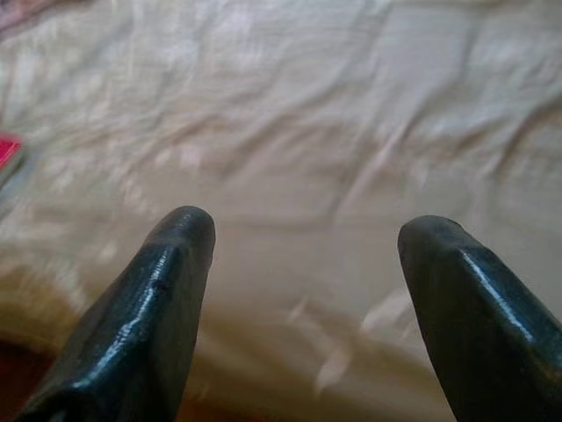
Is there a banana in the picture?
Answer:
No, there isn't.
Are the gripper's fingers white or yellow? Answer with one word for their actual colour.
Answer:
Black
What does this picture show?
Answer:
Two dark, shiny gripper fingers reach over a blurry, wrinkled beige sheet, with part of a red object at the left edge.
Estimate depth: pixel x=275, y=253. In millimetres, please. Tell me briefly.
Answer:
Looking through the camera, pixel x=275, y=253 is about 385 mm away.
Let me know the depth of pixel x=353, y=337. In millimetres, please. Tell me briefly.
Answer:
In camera coordinates, pixel x=353, y=337 has a depth of 337 mm.
